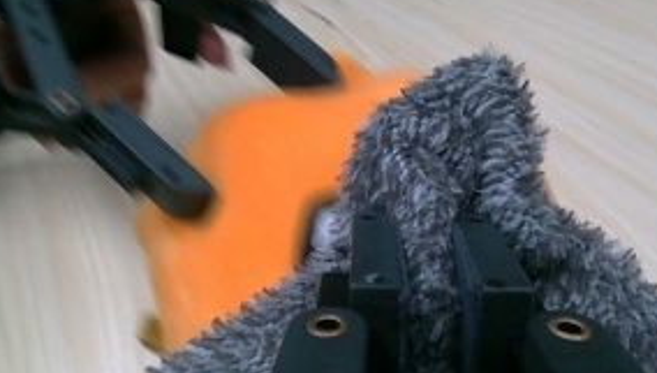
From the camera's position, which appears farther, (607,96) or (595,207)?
(607,96)

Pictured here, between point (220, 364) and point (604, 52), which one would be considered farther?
point (604, 52)

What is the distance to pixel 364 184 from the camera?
0.10 meters

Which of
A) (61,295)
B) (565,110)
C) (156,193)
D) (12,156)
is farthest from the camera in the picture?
(12,156)

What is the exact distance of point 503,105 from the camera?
0.359 feet

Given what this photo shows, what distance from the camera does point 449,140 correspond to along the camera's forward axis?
106mm

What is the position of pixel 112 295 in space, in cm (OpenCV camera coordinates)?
(-9.7, 4.9, 23.3)

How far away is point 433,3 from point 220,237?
1.069ft

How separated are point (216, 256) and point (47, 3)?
11.2 centimetres

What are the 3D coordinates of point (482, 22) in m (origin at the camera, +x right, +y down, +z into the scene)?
(0.111, -0.118, 0.359)

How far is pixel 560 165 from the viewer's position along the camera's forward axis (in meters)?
0.24

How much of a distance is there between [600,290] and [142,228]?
4.94 inches

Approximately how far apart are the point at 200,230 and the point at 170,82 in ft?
0.84

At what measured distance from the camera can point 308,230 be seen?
0.395 feet

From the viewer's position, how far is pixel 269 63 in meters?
0.18

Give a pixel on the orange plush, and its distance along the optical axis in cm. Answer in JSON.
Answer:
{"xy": [260, 188], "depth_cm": 13.1}

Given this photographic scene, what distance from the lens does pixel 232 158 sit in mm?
141

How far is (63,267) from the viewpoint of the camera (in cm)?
25.1
